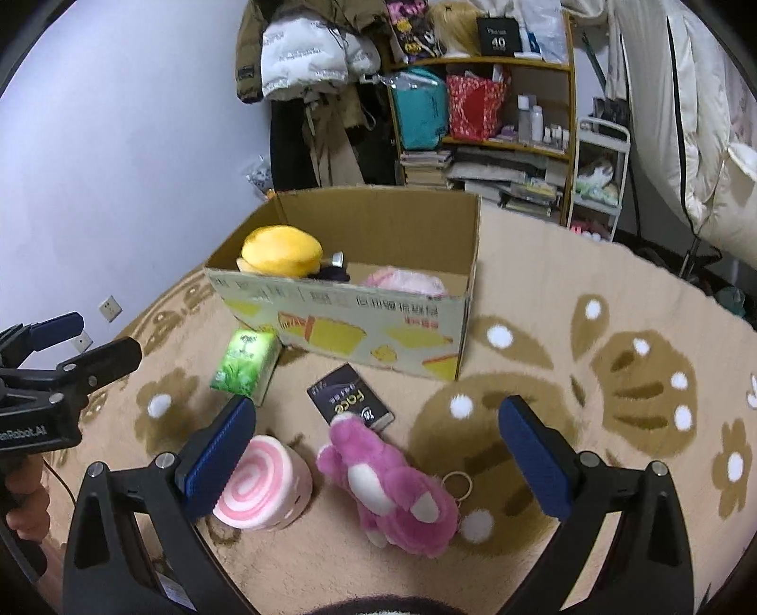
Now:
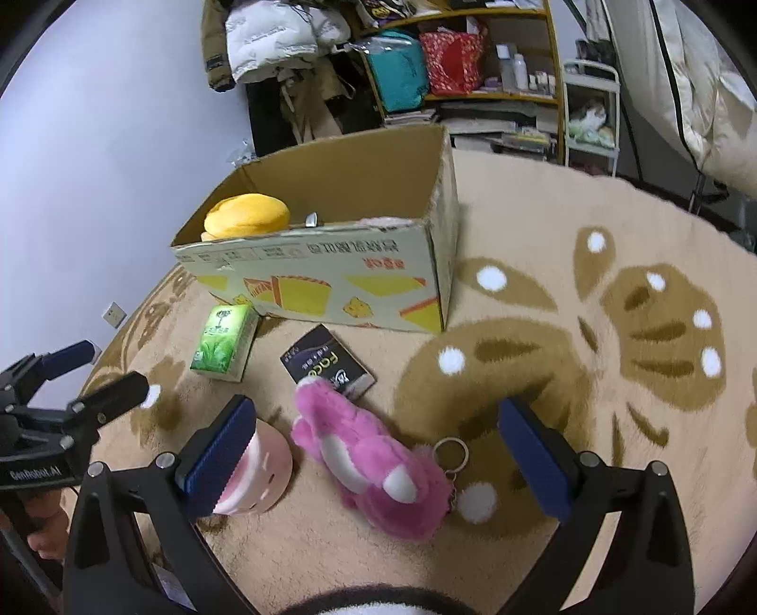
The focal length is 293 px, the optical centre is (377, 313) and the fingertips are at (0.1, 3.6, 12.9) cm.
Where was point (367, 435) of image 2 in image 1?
[395, 465]
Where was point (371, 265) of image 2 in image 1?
[409, 322]
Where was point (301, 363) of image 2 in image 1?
[328, 397]
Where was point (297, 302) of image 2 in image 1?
[326, 340]
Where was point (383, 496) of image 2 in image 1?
[408, 517]
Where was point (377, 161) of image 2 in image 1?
[410, 216]
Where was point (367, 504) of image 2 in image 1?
[390, 524]
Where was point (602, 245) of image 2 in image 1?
[597, 313]
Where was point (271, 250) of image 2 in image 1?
[318, 295]
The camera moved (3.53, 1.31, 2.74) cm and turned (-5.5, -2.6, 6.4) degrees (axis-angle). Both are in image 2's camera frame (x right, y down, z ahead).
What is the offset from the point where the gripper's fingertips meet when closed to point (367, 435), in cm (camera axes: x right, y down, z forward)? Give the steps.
Match in image 1: (395, 465)
Lens distortion: too large to triangulate
Estimated depth ≈ 15.1 cm
Right of the camera ≈ -0.5 cm
Down from the camera ≈ 6.7 cm
Offset = (right, down, depth) − fingertips = (-0.5, 6.7, 15.1) − (0.1, 3.6, 12.9) = (-0.6, 3.1, 2.2) cm
Is that point where the fingertips would close? no
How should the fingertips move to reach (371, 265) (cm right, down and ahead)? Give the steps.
Match in image 1: (409, 322)
Lens distortion: small
Without the rotation = (409, 322) rotated by (5.5, 2.6, -6.4) degrees = (422, 289)
Parallax in x = 422 − 371 = 51 px
Pixels from centre = 422 − 377 = 45 px
Depth = (focal length × move right − pixels from centre × move ahead) ÷ parallax = (293 × 3.53 − 45 × 2.74) ÷ 51 = (1034.29 − 123.3) ÷ 51 = 910.99 ÷ 51 = 17.9 cm
Right of the camera = (x − centre x) × depth ÷ focal length = (371 − 377) × 17.9 ÷ 293 = -0.4 cm
Down from the camera = (y − centre y) × depth ÷ focal length = (265 − 313) × 17.9 ÷ 293 = -2.9 cm
Offset = (right, down, depth) − fingertips = (-0.4, -2.9, 17.9) − (0.1, 3.6, 12.9) = (-0.5, -6.5, 5.0) cm
Is that point where the fingertips would close? no
